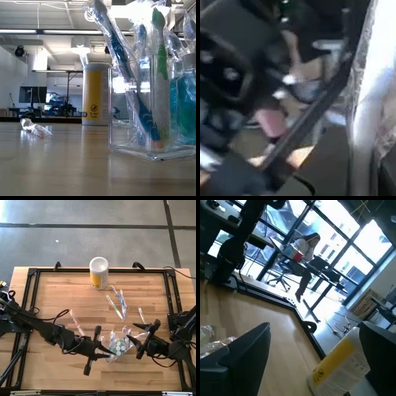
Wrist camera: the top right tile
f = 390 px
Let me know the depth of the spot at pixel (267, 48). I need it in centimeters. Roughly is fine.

23 cm

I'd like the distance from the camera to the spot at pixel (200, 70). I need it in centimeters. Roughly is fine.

25 cm

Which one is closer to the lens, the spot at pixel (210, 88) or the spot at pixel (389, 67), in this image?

the spot at pixel (389, 67)

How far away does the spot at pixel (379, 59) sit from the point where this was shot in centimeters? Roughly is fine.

9 cm

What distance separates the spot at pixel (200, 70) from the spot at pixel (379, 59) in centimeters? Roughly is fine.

18 cm

